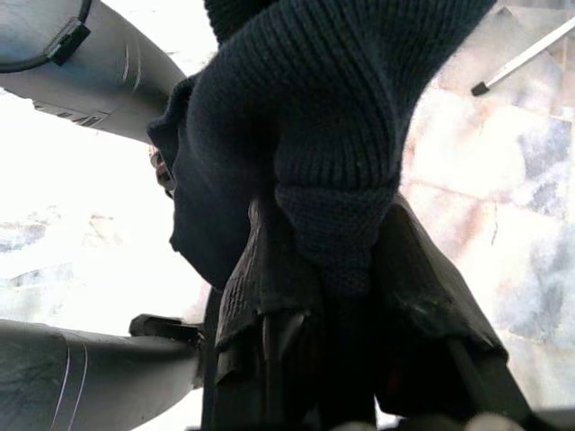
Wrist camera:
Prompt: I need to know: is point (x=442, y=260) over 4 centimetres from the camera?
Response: Yes

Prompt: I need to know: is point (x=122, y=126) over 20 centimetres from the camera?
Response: Yes

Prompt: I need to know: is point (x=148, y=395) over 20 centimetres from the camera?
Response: Yes

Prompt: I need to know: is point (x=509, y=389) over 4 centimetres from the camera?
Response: Yes

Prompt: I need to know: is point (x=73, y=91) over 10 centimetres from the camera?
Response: Yes

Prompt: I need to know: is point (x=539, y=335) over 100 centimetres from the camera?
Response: No

